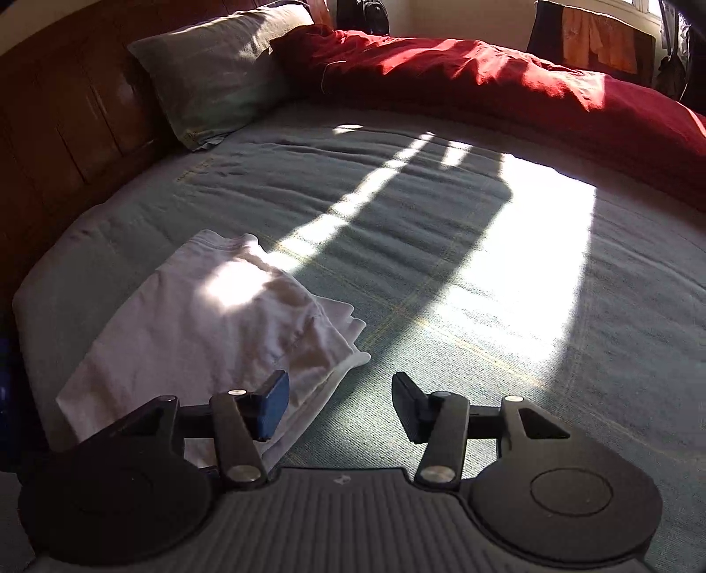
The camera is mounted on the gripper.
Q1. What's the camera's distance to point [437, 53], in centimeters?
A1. That's 65.6cm.

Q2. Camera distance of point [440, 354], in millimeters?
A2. Point [440, 354] sits about 252mm away.

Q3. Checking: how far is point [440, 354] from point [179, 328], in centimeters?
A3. About 22.9cm, straight-line.

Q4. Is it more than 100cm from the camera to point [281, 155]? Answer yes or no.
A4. No

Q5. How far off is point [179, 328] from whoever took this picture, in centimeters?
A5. 27.5cm from the camera.

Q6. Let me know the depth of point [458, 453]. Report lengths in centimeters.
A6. I'd estimate 6.4cm.

